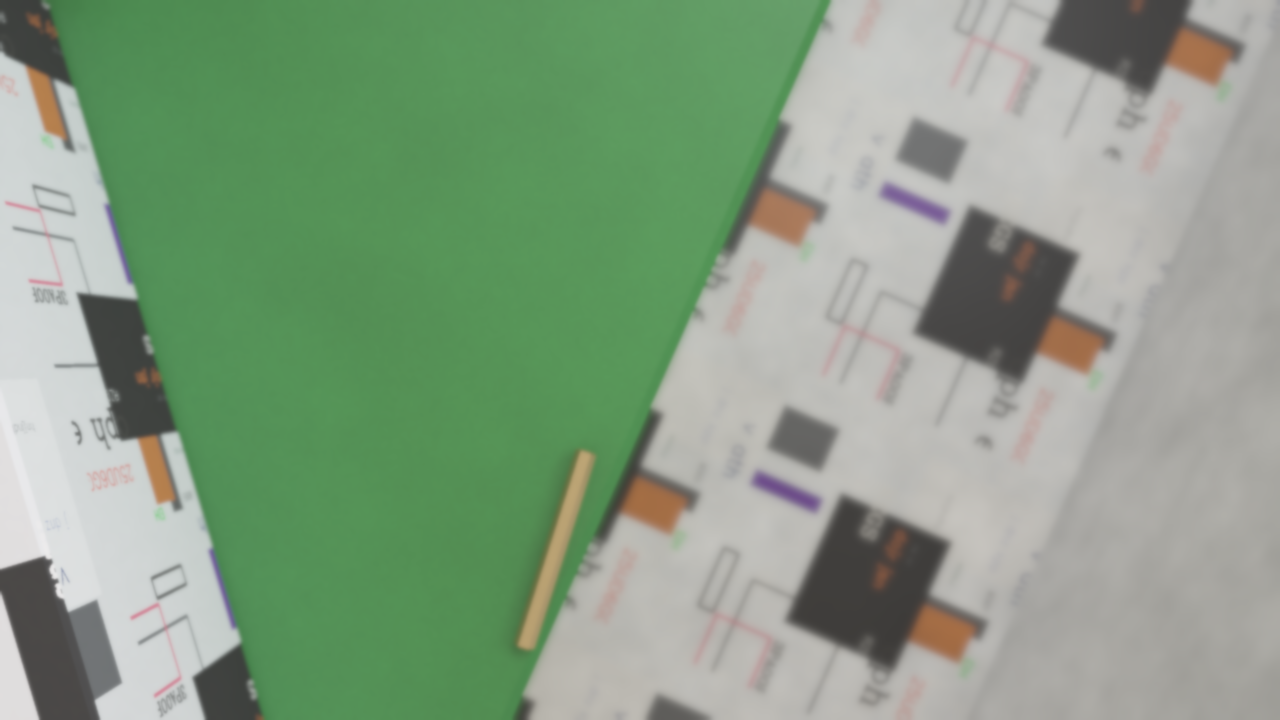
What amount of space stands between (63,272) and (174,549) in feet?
0.153

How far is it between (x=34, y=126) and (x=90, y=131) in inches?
0.86

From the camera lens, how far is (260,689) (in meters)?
0.222

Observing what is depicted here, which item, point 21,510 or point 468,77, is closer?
point 21,510

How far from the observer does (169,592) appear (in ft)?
0.649

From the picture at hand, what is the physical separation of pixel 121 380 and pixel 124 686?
5.2 cm

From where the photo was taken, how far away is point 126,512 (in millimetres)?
191

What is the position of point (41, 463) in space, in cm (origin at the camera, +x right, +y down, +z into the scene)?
(-7.9, 1.4, 17.0)

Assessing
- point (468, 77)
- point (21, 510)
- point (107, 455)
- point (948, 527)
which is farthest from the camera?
point (948, 527)

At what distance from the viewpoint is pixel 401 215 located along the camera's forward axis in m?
0.221

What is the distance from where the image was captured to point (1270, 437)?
2.259 ft

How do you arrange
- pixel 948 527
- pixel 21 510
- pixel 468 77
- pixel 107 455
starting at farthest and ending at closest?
pixel 948 527 > pixel 468 77 > pixel 107 455 > pixel 21 510

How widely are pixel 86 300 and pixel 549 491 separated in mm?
81

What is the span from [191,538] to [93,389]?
3.3 centimetres

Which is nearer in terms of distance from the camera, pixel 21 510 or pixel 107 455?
pixel 21 510

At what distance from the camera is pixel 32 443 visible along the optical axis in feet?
0.554

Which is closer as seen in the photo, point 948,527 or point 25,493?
point 25,493

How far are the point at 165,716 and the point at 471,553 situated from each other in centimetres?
5.7

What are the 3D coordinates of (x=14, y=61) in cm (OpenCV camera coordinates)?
(-9.7, -4.6, 19.9)

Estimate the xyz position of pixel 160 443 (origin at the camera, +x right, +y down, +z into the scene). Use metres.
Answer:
(-0.079, 0.014, 0.212)

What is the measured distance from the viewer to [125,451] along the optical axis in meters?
0.197

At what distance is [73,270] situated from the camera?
0.198 meters

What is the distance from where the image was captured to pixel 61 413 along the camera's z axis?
18.0 centimetres
